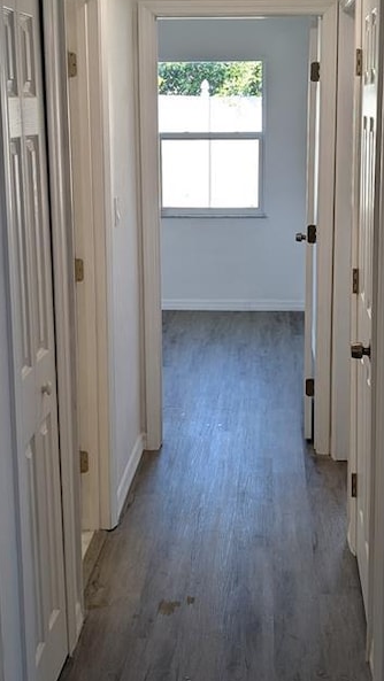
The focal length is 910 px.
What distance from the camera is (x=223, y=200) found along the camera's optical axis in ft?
23.6

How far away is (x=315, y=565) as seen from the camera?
3.48 meters

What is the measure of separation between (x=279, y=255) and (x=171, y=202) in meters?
0.97

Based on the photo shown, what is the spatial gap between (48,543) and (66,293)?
73 centimetres

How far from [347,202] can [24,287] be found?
217cm

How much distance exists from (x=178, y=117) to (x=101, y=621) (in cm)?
475

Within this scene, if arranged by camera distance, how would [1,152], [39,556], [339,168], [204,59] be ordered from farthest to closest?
1. [204,59]
2. [339,168]
3. [39,556]
4. [1,152]

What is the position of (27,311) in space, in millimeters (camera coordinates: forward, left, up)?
(2440, 440, 79)

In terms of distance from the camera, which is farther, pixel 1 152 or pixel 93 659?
pixel 93 659

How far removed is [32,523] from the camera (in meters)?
2.54

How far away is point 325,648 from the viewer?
9.78ft

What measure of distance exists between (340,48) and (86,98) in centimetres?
132

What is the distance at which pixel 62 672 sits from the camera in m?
2.89

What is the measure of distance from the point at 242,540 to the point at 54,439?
120 cm

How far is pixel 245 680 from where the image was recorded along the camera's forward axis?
2.85 m

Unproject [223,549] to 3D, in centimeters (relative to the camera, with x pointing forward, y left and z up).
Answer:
(362, -13, -81)

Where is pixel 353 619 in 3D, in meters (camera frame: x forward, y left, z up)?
(3.12, -0.54, -0.93)

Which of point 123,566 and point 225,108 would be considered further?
point 225,108

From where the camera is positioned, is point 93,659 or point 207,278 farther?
point 207,278

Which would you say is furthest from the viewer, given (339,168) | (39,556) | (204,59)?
(204,59)

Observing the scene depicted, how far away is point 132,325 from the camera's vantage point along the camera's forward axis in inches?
164

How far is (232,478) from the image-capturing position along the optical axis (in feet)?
14.0

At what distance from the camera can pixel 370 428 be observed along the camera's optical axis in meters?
2.75
